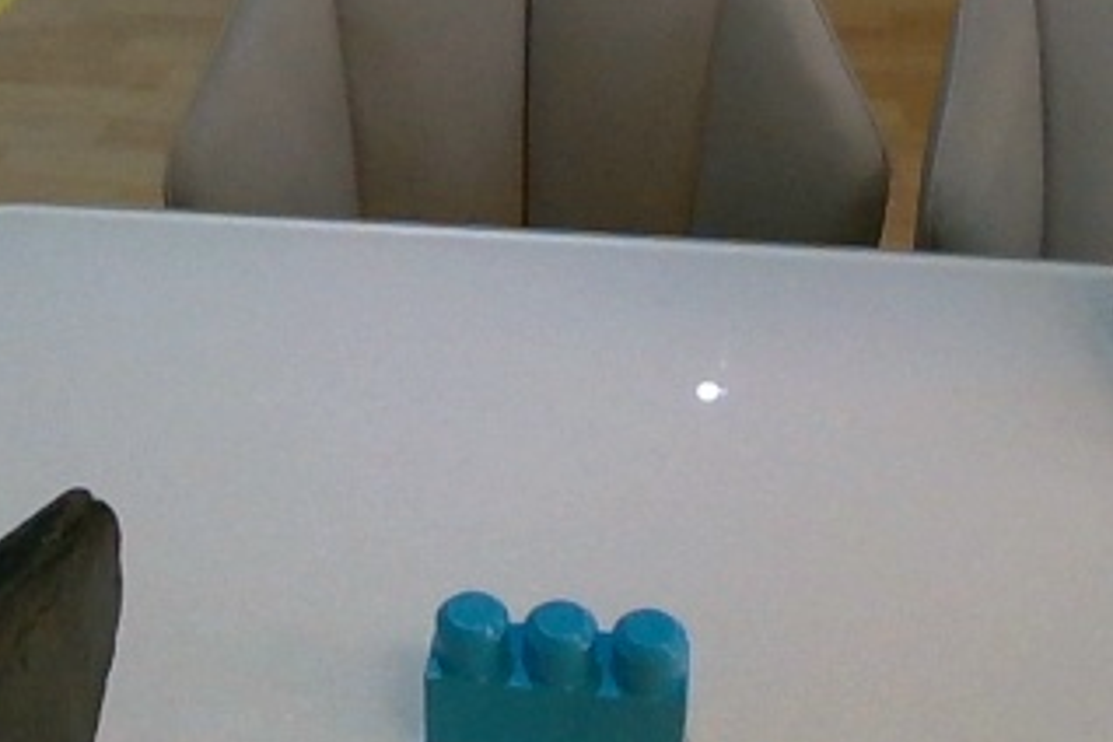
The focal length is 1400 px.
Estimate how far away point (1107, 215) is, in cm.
96.7
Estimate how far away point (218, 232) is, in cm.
86.6
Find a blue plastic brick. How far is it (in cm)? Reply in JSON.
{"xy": [565, 691], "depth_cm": 49.4}
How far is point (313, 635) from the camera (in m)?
0.573
